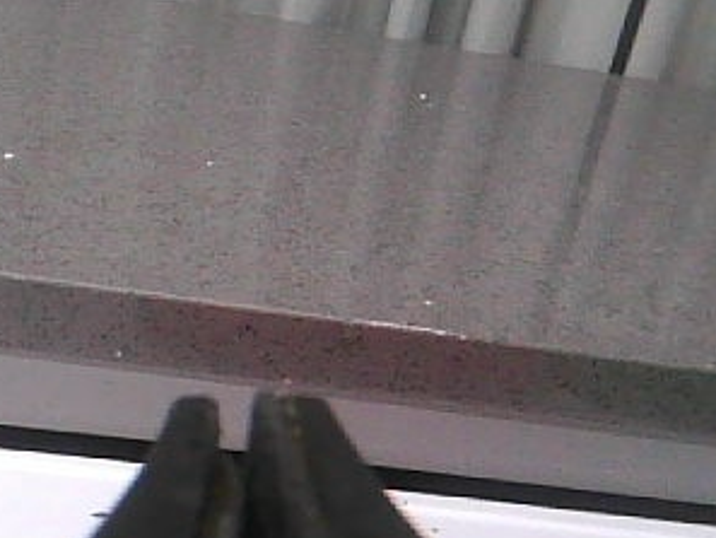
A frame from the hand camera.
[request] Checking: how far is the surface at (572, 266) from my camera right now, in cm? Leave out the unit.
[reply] 71.8
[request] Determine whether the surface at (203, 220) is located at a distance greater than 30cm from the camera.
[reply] Yep.
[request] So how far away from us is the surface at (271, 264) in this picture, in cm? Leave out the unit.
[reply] 62.3
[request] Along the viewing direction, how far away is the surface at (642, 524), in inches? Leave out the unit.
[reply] 25.8
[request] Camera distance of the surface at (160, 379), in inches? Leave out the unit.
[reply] 23.0
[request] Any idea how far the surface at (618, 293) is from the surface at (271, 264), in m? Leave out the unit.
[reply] 0.206
